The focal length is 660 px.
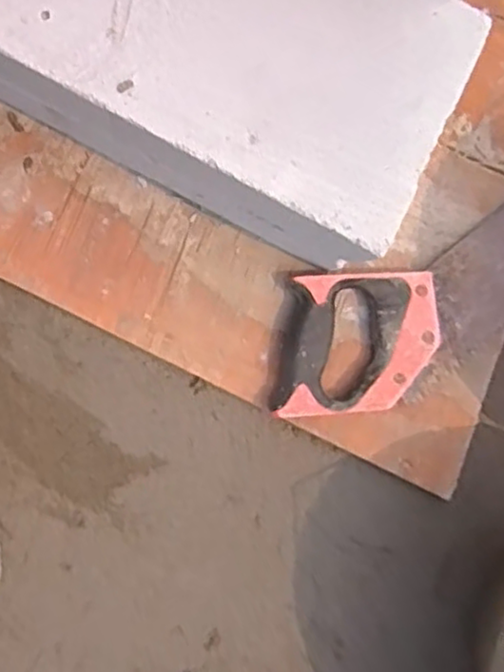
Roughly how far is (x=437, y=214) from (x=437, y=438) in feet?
0.619

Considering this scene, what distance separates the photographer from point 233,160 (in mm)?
437

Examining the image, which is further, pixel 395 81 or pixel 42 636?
pixel 42 636

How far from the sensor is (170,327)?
1.890 feet

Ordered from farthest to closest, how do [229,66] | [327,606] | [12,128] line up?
[327,606]
[12,128]
[229,66]

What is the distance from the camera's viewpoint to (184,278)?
576 millimetres

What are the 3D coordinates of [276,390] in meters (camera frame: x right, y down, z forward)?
(0.017, 0.037, 0.583)

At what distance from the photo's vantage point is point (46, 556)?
574 millimetres

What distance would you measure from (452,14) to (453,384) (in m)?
0.305

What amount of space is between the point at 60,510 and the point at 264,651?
0.192m

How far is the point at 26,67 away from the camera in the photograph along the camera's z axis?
1.353 feet

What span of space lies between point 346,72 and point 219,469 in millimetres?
338

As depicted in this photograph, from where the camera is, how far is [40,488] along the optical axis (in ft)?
1.876

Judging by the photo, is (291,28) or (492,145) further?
(492,145)

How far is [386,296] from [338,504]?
0.176m

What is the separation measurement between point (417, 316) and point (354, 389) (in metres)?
0.081

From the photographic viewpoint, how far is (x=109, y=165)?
1.826 ft

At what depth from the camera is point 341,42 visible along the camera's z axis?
0.440 metres

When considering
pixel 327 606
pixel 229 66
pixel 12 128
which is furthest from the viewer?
pixel 327 606

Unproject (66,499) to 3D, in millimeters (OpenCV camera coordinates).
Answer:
(-155, 125, 576)

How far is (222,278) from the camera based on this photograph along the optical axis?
582mm

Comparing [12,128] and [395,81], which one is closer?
[395,81]

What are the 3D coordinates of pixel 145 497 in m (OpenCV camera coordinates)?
(-0.092, 0.123, 0.586)
